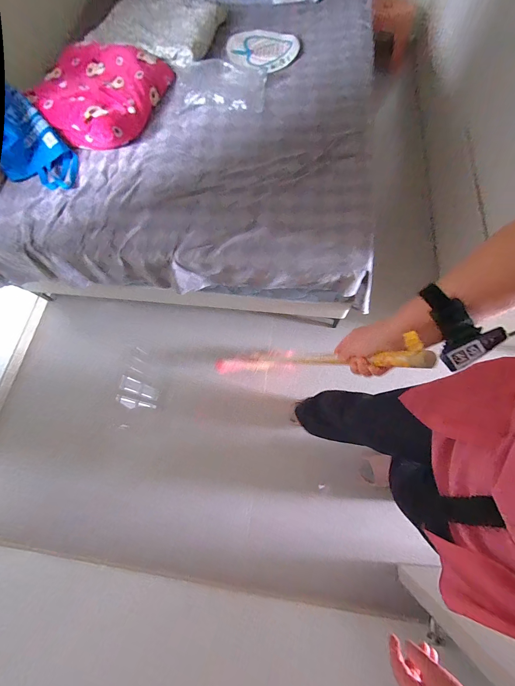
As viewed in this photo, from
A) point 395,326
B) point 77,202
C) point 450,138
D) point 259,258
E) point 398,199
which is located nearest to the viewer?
point 395,326

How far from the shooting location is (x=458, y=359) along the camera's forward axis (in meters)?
0.342

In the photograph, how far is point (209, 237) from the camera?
885mm

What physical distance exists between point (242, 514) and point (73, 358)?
118.4 cm

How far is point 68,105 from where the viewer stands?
963mm

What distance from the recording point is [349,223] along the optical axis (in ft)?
2.919

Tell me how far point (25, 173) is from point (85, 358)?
89.6cm

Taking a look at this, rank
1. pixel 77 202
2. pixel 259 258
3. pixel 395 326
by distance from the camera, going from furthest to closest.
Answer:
pixel 77 202 > pixel 259 258 > pixel 395 326

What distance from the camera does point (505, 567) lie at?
1.045ft

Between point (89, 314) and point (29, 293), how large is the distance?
280 millimetres

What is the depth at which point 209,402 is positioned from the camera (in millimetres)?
1209

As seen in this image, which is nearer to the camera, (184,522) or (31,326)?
(184,522)

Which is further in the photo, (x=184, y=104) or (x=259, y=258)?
(x=184, y=104)

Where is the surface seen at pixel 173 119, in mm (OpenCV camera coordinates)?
(-316, -846, 1047)

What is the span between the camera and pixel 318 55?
1094mm

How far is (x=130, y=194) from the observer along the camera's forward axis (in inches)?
37.49

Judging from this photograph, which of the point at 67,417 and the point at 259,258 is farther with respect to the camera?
the point at 67,417

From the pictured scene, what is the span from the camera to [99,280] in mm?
1042

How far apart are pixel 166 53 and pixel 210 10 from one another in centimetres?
31.2

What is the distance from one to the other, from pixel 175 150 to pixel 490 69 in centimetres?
108.2

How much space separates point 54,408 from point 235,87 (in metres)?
1.651

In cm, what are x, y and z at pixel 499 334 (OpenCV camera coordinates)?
(28.8, -1.0, 33.1)

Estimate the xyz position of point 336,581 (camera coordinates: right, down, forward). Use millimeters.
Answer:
(269, 809, 940)
